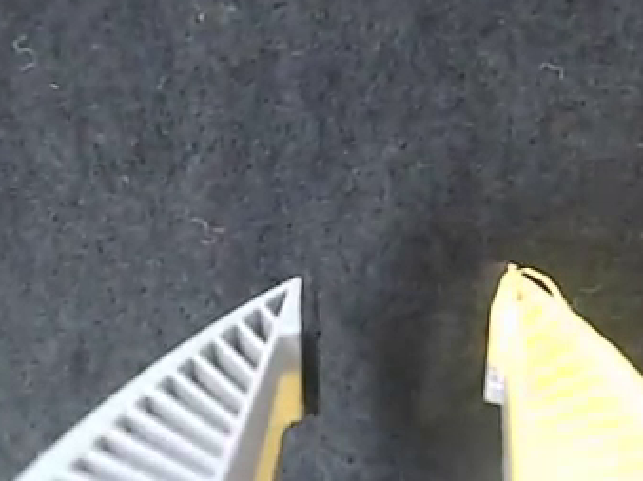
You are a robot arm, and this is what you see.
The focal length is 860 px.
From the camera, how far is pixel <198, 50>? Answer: 0.147 metres
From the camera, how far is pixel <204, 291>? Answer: 0.148 metres
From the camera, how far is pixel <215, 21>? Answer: 0.146 metres
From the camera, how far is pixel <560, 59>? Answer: 0.135 metres
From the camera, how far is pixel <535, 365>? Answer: 0.106 metres
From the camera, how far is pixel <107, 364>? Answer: 0.151 metres
